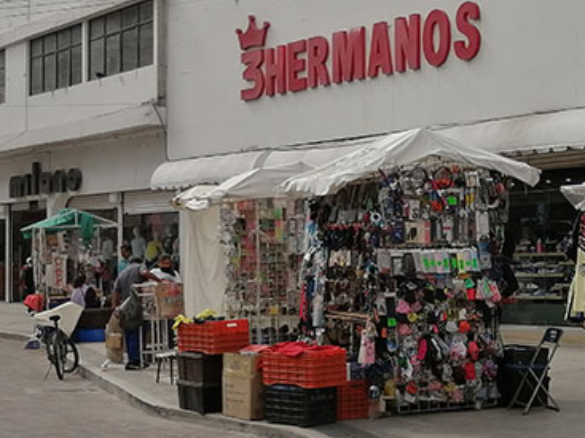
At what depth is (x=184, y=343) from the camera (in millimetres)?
14214

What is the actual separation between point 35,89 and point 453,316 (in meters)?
27.0

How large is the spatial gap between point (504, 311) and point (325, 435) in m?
10.1

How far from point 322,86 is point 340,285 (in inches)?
486

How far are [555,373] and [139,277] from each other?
288 inches

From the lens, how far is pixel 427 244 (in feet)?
43.2

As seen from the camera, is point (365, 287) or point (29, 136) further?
point (29, 136)

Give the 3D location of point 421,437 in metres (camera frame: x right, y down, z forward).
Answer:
(1.21, 2.05, 11.73)

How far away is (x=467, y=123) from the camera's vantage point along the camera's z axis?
21.6m

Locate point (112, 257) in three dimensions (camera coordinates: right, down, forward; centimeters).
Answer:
(-479, 103, 3459)

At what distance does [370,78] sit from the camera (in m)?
24.2

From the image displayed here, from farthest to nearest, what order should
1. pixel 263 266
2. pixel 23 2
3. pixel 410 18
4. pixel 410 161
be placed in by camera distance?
pixel 23 2 > pixel 410 18 > pixel 263 266 > pixel 410 161

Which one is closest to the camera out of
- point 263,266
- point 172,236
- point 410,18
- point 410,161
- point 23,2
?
point 410,161

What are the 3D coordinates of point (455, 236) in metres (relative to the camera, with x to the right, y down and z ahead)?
(1.74, 0.19, 13.34)

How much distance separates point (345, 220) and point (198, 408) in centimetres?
263

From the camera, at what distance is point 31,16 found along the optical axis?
38.1m

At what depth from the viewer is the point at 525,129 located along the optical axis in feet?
65.6

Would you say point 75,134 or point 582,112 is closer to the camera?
point 582,112

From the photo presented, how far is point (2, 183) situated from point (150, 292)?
23972 mm

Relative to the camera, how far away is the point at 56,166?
124 ft

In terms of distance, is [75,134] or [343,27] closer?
[343,27]

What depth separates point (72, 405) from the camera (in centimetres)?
1587

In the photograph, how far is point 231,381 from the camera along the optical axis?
13.3m
